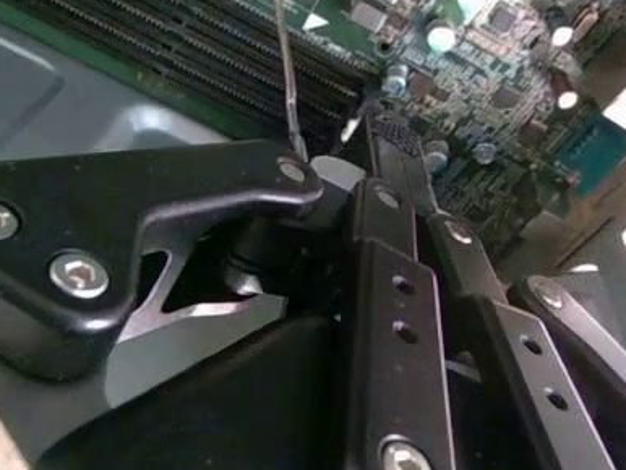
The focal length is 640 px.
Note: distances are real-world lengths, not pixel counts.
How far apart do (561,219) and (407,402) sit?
0.151 metres

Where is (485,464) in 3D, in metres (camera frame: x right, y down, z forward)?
(0.021, 0.028, 0.079)

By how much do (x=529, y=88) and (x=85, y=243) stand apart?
0.543 feet

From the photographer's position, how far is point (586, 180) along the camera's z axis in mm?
212

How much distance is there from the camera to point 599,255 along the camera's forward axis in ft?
0.637

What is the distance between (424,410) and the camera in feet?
0.240

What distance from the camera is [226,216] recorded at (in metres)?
0.103

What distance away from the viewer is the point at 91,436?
0.062 meters

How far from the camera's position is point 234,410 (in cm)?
7.1

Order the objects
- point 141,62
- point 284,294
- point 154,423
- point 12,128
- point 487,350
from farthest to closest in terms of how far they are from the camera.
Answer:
point 141,62, point 12,128, point 284,294, point 487,350, point 154,423

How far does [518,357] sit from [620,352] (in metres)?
0.032

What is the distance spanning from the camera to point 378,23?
18.9 cm

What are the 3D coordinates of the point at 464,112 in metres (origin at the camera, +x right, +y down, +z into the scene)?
(0.051, -0.041, 0.212)

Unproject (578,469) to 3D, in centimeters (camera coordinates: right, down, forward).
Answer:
(3.0, 2.7, 7.3)

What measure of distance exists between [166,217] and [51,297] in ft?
0.081

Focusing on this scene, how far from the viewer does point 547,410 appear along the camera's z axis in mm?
81

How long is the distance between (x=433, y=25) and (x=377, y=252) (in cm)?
11.5

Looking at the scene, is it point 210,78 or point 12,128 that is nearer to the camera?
point 12,128

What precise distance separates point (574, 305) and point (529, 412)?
46 mm

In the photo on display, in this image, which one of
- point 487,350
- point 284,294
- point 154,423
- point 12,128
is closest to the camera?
point 154,423

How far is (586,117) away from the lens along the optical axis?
0.673ft

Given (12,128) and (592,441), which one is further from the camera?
(12,128)
